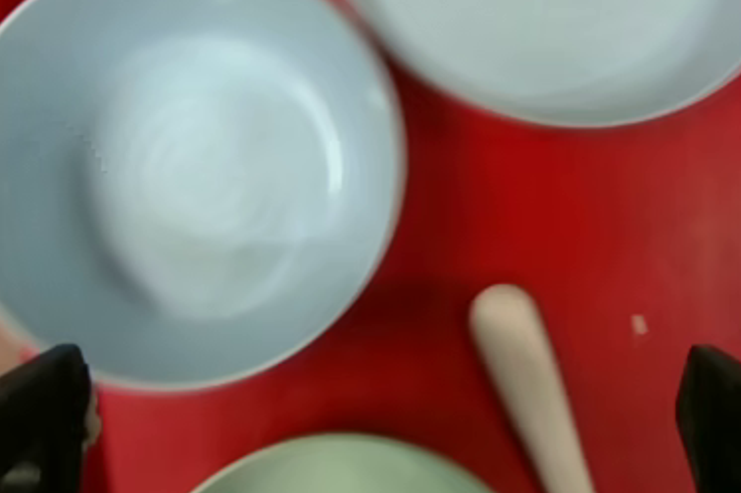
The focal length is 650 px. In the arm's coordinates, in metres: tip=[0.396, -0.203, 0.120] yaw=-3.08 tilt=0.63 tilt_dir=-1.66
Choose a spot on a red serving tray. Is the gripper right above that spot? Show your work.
Red serving tray: pixel (704, 219)
Going straight down, the gripper lands at: (346, 312)
Gap right in the image ≈ 0.131 m
Gap up in the image ≈ 0.034 m
Image right, in the arm's axes = (cos(yaw), sin(yaw)) = (cos(-3.08), sin(-3.08)) = (-0.998, -0.062)
Image up, in the arm's axes = (-sin(yaw), cos(yaw)) = (0.062, -0.998)
Move = gap right * image right + gap up * image up = 0.131 * (-0.998, -0.062) + 0.034 * (0.062, -0.998) = (-0.129, -0.042) m
Goal = tip + move = (0.396, -0.203) + (-0.129, -0.042) = (0.267, -0.245) m
Distance to move = sqrt((-0.129)^2 + (-0.042)^2) = 0.136 m
Lined up (within 0.02 m)? 0.136 >= 0.02, so no
